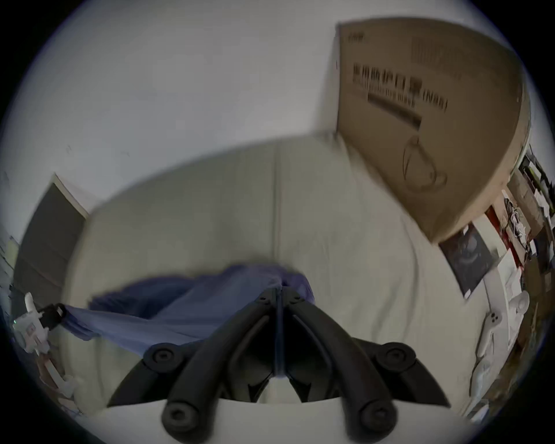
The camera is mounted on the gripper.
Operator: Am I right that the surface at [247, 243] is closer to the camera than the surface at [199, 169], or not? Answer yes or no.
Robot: Yes
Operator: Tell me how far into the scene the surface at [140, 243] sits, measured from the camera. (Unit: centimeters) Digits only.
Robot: 33.2
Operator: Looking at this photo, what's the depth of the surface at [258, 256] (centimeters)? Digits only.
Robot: 29.0
